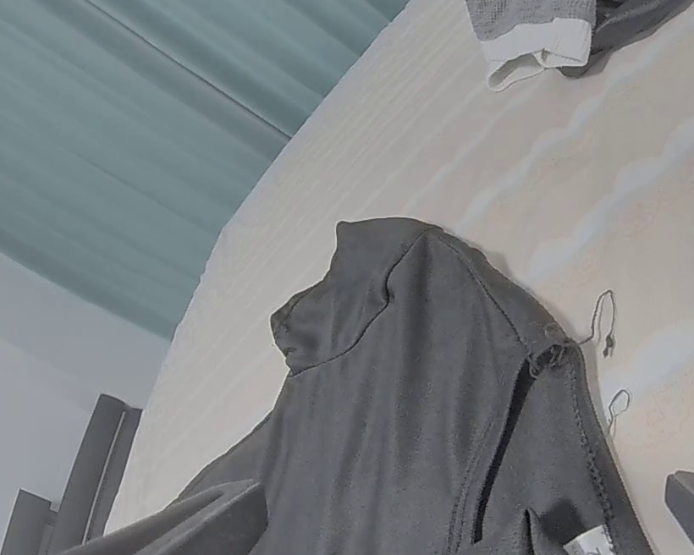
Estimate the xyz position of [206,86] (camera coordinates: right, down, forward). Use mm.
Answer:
(-527, -676, 1524)

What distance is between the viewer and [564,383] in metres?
0.15

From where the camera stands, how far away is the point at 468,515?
15.8 cm

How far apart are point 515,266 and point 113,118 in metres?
1.86

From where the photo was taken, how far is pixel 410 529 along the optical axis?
181 mm

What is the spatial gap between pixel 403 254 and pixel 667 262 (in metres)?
0.17

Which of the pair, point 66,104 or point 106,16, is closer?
point 106,16

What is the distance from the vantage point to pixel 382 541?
0.632 feet

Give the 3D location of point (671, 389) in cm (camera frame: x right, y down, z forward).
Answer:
(10.3, 3.8, 11.4)

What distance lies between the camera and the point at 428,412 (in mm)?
209

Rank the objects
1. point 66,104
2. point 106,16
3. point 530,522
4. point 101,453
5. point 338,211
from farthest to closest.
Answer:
point 101,453
point 66,104
point 106,16
point 338,211
point 530,522

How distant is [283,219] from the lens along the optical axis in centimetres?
79.6

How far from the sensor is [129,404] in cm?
234.8

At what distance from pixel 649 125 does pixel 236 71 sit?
1544 mm

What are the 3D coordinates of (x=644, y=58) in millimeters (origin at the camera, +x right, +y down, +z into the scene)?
(161, -126, 192)

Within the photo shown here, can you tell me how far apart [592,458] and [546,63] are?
0.24 meters

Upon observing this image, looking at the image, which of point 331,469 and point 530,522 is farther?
point 331,469

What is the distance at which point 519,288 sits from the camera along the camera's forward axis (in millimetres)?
189

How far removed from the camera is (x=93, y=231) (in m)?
2.07

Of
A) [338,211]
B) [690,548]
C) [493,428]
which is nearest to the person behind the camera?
[690,548]

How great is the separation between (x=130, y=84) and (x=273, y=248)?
48.95 inches

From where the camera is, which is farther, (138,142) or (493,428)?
(138,142)

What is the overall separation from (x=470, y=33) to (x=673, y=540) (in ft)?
1.74
